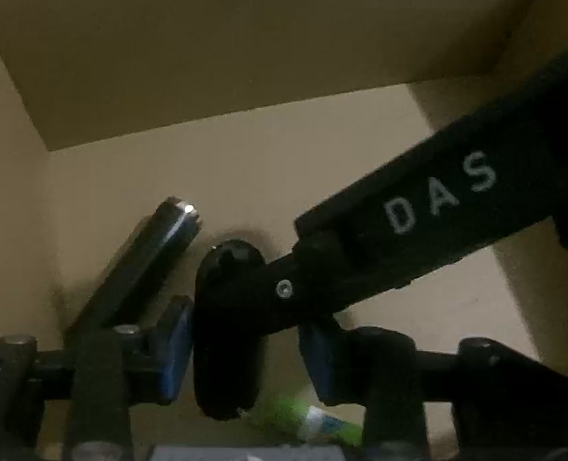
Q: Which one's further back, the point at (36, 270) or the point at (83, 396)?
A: point at (36, 270)
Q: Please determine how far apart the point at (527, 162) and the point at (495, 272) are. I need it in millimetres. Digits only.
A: 203
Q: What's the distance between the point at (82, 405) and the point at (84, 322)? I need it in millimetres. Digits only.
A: 143
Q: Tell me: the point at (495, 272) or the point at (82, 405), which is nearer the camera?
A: point at (82, 405)
